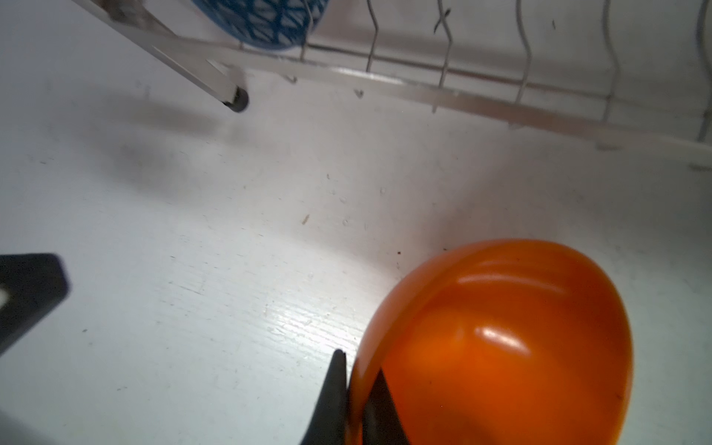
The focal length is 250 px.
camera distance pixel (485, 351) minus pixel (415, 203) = -0.05 meters
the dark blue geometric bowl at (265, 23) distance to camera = 0.11 meters
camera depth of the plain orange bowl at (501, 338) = 0.11 meters
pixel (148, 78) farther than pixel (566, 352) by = 0.09 meters
